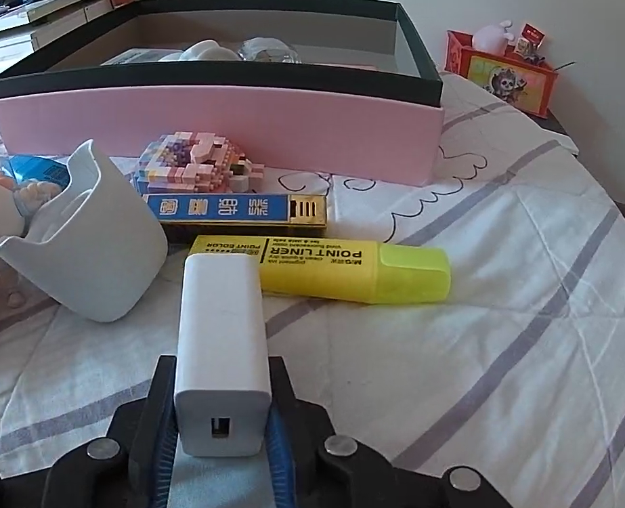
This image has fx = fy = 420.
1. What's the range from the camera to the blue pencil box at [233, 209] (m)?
~0.170 metres
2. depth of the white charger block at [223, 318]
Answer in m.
~0.105 metres
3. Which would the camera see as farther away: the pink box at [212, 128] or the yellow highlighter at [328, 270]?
the pink box
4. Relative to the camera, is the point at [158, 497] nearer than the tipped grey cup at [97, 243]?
yes
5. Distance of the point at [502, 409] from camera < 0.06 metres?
no
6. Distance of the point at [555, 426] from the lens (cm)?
~12.1 centimetres
